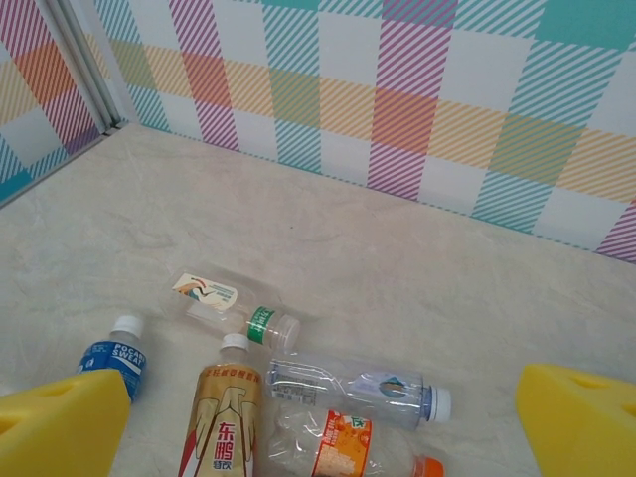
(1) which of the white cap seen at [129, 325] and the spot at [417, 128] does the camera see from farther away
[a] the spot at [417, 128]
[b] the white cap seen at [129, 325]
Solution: [a] the spot at [417, 128]
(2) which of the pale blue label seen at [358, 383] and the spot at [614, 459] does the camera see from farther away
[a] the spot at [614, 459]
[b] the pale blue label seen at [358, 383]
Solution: [b] the pale blue label seen at [358, 383]
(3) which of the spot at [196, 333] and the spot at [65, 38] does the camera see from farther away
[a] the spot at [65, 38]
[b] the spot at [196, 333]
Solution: [a] the spot at [65, 38]
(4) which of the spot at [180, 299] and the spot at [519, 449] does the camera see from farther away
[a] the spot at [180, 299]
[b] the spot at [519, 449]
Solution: [a] the spot at [180, 299]
